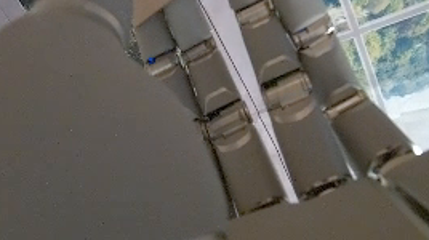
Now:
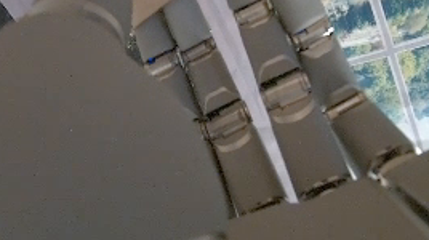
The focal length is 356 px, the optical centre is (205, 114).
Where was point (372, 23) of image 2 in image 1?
[336, 4]
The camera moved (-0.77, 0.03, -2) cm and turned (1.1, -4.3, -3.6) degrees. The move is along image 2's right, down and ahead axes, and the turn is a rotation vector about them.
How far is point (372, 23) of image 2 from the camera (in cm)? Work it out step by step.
In image 1: (336, 4)
Lens distortion: small, but non-square pixels can throw off triangulation
Estimated depth ~ 42.7 cm
